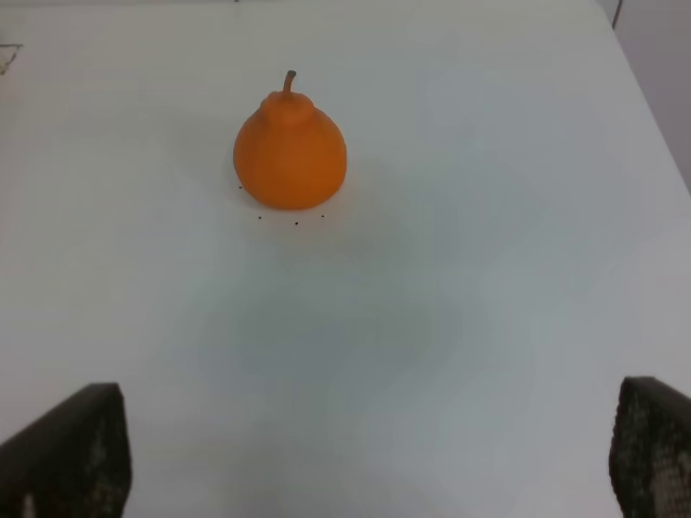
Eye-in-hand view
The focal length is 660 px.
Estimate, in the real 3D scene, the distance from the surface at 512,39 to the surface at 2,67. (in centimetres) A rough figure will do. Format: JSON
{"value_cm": 48}

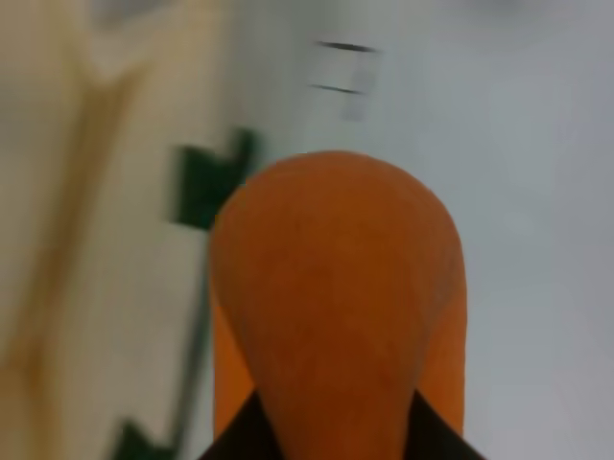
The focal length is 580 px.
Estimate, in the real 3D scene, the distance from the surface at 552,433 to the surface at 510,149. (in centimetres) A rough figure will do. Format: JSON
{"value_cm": 15}

